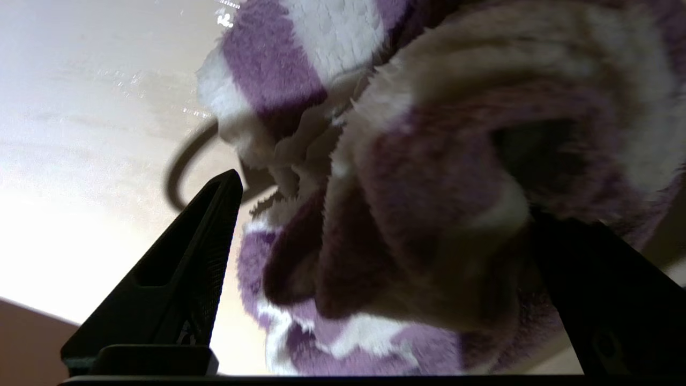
**Question:** pixel (43, 266) or pixel (58, 88) nearer to camera
**Answer:** pixel (58, 88)

**Question:** From the viewpoint of this shot, is pixel (34, 66) under 30 cm away?
**Answer:** yes

**Question:** quick check: pixel (69, 118) or pixel (139, 246) closer to cam?
**Answer:** pixel (69, 118)

**Question:** Checking: how far is pixel (178, 67) from my camera right now?
**Answer:** 12.3 cm

**Question:** Is pixel (148, 82) more distant from the camera than 30 cm?
**Answer:** no

